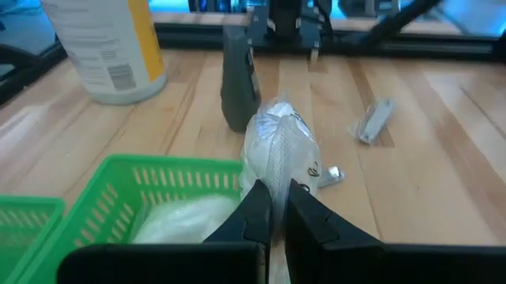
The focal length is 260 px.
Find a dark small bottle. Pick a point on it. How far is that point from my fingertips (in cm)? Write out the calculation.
Where the fingertips would meet: pixel (278, 189), depth ≈ 11.0 cm
Dark small bottle: pixel (241, 99), depth ≈ 26.2 cm
Forward = object depth - fingertip depth = 26.2 - 11.0 = 15.2 cm
Right of the fingertips ≈ -2.3 cm
Down from the fingertips ≈ -6.5 cm
Total distance = √(forward² + right² + down²) = √(15.2² + (-2.3)² + (-6.5)²) = 16.7 cm
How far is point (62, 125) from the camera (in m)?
0.304
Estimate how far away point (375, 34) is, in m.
0.413
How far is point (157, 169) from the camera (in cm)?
19.5
